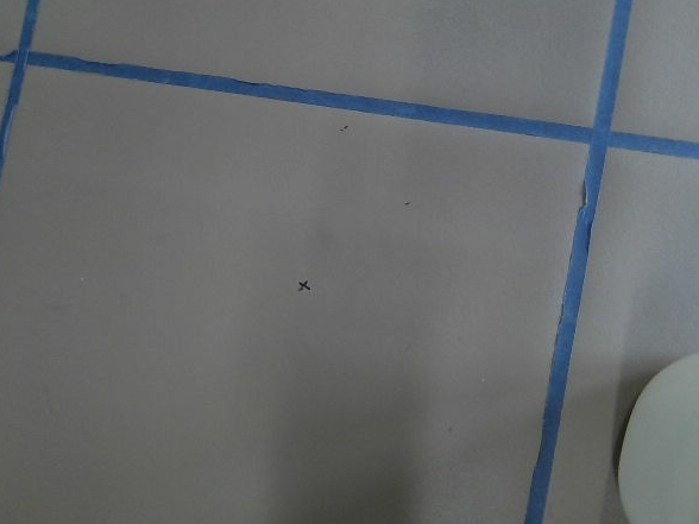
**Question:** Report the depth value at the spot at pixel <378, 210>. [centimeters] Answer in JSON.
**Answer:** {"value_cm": 35.6}

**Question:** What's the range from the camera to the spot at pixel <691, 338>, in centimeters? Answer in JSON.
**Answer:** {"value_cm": 32.6}

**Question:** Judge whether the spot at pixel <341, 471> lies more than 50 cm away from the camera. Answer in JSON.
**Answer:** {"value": false}

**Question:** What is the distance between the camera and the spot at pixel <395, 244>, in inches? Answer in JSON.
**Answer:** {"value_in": 13.9}

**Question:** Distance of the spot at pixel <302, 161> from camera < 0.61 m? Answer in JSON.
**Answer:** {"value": true}

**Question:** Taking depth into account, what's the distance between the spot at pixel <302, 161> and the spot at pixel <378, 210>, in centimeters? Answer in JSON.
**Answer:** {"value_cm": 6.1}

